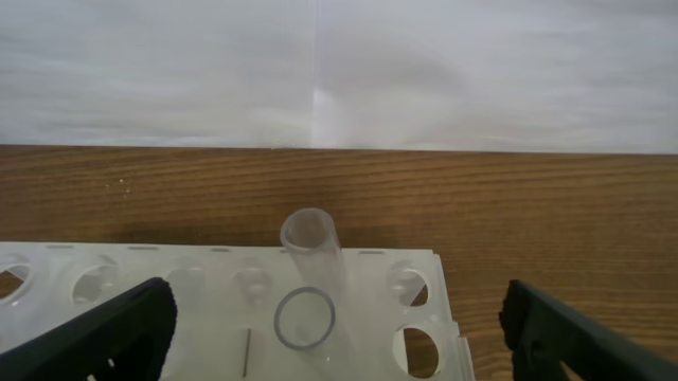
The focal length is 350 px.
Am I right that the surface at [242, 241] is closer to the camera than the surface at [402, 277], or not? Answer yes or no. No
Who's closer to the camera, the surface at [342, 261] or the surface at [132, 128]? surface at [342, 261]
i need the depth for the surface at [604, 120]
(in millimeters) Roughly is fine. 296
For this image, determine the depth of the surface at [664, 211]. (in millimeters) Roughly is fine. 291
